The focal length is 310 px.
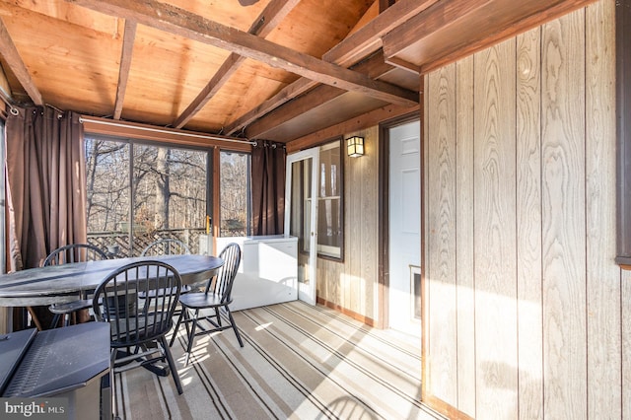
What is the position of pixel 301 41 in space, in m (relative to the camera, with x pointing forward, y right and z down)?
(2.84, -0.13, -1.56)

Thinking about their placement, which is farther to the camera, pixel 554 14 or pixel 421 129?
pixel 421 129

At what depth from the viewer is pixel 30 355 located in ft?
2.99

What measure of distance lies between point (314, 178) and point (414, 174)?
1382 mm

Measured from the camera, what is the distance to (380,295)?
325 cm

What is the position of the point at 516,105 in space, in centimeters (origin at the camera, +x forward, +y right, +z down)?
(161, 105, -55)

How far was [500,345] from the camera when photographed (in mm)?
1674

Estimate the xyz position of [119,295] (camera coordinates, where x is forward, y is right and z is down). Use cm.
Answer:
(221, -141, 61)

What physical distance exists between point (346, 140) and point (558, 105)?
7.78 ft

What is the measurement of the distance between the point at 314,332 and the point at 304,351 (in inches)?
16.7

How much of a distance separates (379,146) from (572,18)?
1.91 meters

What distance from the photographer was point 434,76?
2008 mm

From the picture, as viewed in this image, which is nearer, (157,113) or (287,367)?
(287,367)

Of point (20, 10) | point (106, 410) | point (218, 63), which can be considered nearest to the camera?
point (106, 410)

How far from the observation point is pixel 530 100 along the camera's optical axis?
1.56 m

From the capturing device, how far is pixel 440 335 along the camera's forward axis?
76.9 inches

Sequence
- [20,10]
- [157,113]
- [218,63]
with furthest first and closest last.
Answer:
[157,113] > [218,63] > [20,10]

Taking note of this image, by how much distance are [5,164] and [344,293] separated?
3.65 metres

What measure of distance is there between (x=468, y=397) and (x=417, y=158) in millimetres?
1997

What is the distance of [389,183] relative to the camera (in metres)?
3.26

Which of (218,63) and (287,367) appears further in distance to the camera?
(218,63)

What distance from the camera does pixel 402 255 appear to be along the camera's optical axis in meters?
3.15

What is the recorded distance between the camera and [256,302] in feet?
12.8
